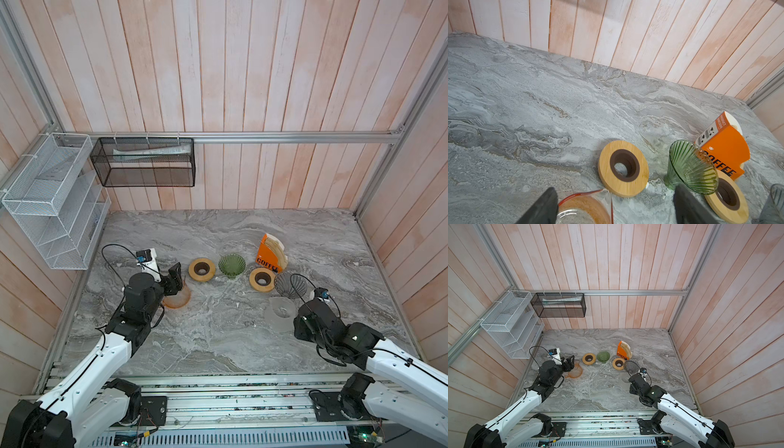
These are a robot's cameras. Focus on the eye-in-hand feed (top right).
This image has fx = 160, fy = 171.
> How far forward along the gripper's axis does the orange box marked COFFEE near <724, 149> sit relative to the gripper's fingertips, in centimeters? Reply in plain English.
Looking down the gripper's axis, the fingertips are behind the orange box marked COFFEE near <724, 149> by 22.1 cm.
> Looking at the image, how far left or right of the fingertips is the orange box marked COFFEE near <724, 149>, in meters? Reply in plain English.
The off-center distance of the orange box marked COFFEE near <724, 149> from the gripper centerline is 0.258 m to the right.
